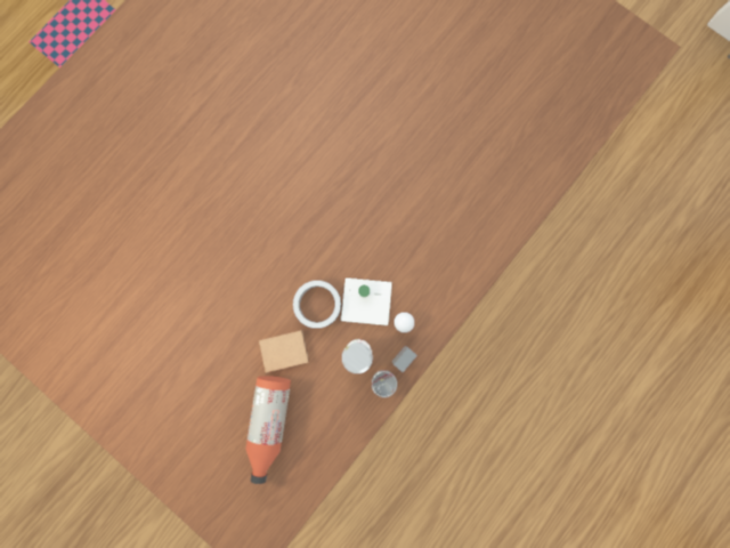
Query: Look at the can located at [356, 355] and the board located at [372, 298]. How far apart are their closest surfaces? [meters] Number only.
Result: 0.04
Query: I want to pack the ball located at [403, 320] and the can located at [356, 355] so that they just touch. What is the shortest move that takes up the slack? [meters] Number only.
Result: 0.07
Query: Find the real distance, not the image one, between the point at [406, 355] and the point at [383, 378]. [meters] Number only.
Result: 0.09
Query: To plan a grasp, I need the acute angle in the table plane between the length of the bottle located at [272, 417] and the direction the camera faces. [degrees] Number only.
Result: 8
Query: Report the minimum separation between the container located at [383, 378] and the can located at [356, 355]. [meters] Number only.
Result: 0.03
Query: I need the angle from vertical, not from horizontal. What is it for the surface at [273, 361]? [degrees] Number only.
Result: 90
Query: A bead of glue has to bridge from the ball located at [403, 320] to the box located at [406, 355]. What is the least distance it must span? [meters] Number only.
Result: 0.03
